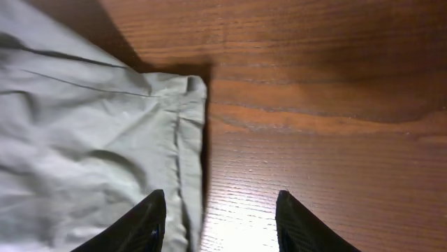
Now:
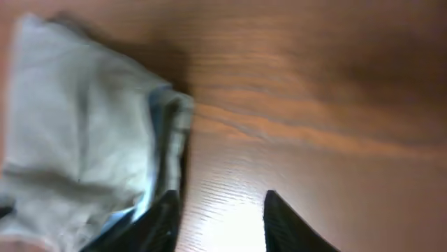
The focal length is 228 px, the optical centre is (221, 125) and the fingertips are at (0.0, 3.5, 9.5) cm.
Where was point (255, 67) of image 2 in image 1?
[234, 57]
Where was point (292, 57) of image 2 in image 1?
[272, 43]
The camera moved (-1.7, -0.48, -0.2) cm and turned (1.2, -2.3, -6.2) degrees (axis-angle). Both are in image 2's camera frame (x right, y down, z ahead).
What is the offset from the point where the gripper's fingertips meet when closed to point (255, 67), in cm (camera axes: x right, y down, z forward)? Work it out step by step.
In image 1: (234, 57)
Lens distortion: small
Without the rotation = (234, 57) rotated by (-1.2, 2.3, 6.2) degrees = (250, 64)
Parallax in x = 250 − 255 = -5 px, too small to triangulate
Depth ≈ 23.4 cm
Right of the camera = (x − centre x) × depth ÷ focal length = (255 − 221) × 23.4 ÷ 228 = 3.5 cm
Down from the camera = (y − centre y) × depth ÷ focal length = (67 − 125) × 23.4 ÷ 228 = -6.0 cm
Offset = (right, down, depth) − fingertips = (3.5, -6.0, 23.4) − (0.0, 3.5, 9.5) = (3.5, -9.5, 13.9) cm
Between the fingers? no
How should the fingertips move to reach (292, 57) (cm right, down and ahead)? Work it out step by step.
In image 1: (272, 43)
Lens distortion: small
Without the rotation = (272, 43) rotated by (-1.2, 2.3, 6.2) degrees = (290, 54)
Parallax in y = 54 − 57 = -3 px, too small to triangulate
Depth ≈ 22.1 cm
Right of the camera = (x − centre x) × depth ÷ focal length = (292 − 221) × 22.1 ÷ 228 = 6.9 cm
Down from the camera = (y − centre y) × depth ÷ focal length = (57 − 125) × 22.1 ÷ 228 = -6.6 cm
Offset = (right, down, depth) − fingertips = (6.9, -6.6, 22.1) − (0.0, 3.5, 9.5) = (6.9, -10.1, 12.6) cm
Between the fingers? no
